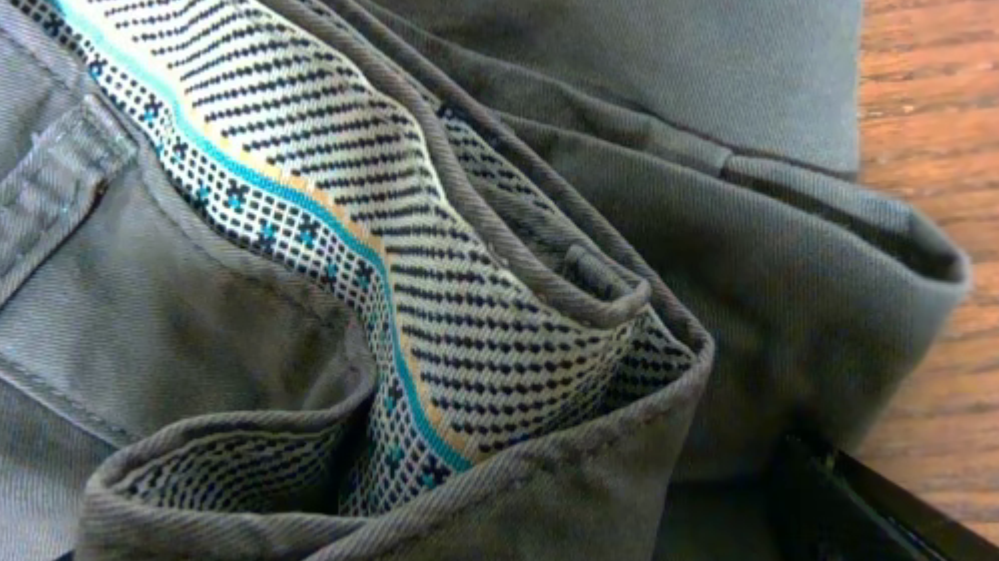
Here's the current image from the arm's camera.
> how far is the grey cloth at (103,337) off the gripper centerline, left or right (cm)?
left: 7.3
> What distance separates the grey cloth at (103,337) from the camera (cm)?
11.0
